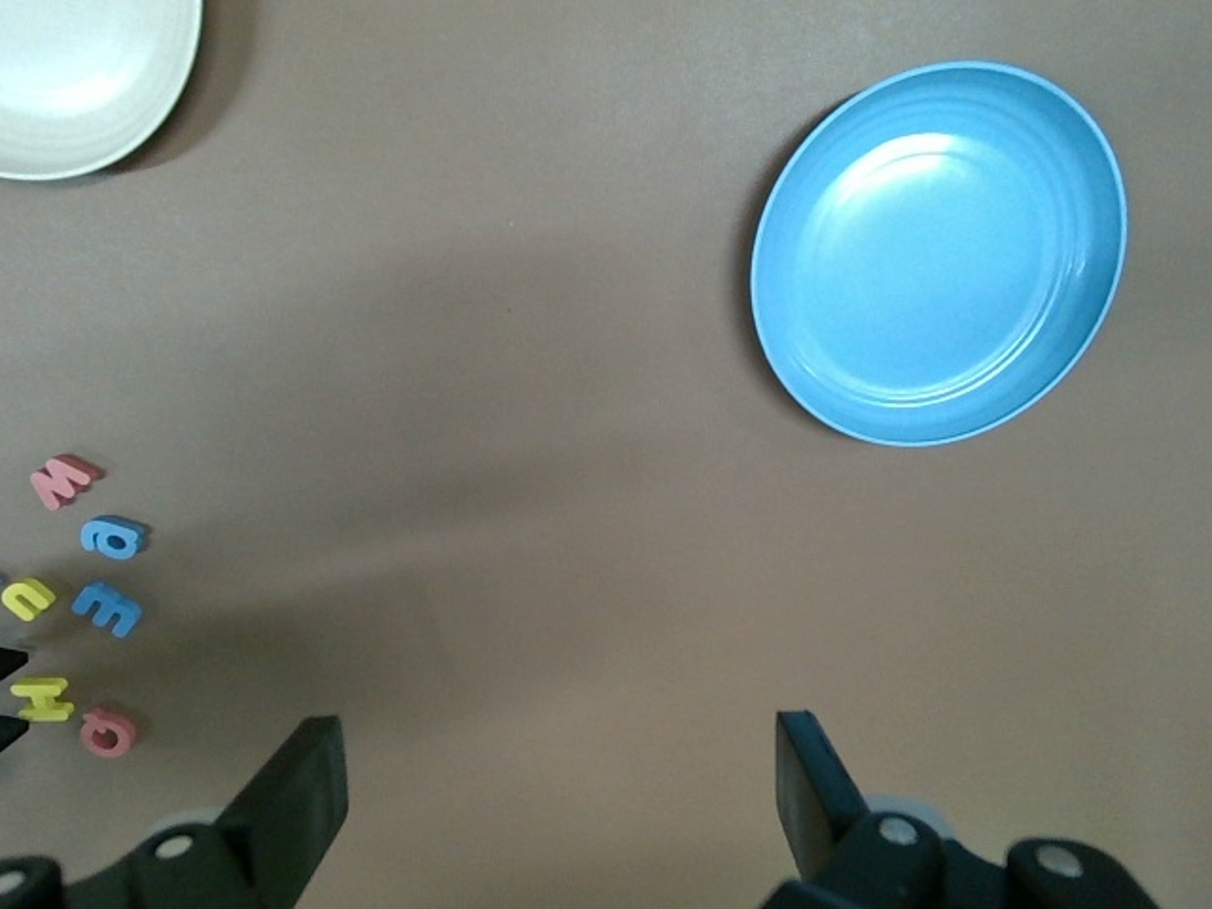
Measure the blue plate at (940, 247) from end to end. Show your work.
Physical span: about 19.6 cm
Edge pixels: (939, 65), (939, 442)
Span in the image = 442 - 65 = 377 px
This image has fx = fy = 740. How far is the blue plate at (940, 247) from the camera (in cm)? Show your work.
Distance from the camera = focal length * physical span / span in the image = 740 * 19.6 / 377 = 38.5 cm
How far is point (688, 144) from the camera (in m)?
0.383
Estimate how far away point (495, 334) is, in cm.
41.5
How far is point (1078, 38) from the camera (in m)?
0.370
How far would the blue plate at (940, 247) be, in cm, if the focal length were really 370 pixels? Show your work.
Distance from the camera = focal length * physical span / span in the image = 370 * 19.6 / 377 = 19.2 cm
